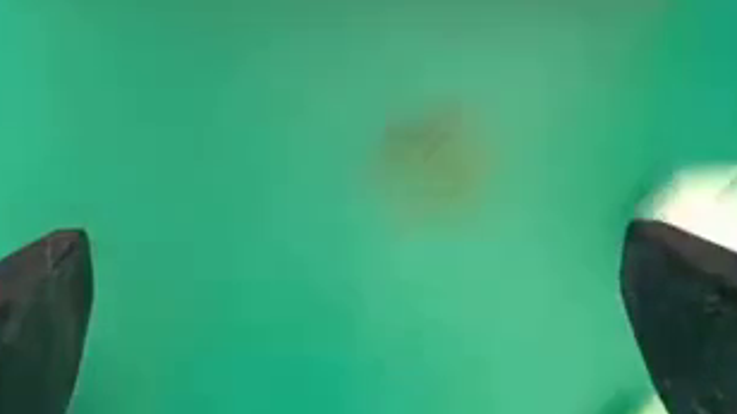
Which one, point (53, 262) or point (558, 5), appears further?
point (558, 5)

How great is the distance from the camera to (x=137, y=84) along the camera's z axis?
0.785ft

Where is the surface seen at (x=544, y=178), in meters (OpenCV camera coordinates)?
(0.052, -0.009, 0.242)

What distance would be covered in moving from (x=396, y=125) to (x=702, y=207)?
8.8 centimetres

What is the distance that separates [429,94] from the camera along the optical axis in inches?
9.61

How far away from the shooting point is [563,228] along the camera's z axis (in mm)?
240

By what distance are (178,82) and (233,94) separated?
1.8cm

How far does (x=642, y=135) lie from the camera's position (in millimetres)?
250

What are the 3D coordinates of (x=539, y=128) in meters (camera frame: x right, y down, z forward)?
(0.051, -0.025, 0.246)

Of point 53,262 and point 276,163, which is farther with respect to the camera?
point 276,163

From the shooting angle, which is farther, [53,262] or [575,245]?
[575,245]

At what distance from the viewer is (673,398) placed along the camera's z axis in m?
0.10

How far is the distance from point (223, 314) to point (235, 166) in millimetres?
45

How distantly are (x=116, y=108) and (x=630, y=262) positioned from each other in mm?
175

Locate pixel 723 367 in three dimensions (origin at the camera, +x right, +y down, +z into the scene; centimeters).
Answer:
(3.8, 1.7, 9.2)

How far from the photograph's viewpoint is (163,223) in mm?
233

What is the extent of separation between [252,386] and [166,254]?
0.05 metres

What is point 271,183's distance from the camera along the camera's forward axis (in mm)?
240

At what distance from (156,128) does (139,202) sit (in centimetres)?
2.4

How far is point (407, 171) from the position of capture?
23.9 cm

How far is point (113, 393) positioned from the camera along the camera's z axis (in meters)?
0.22
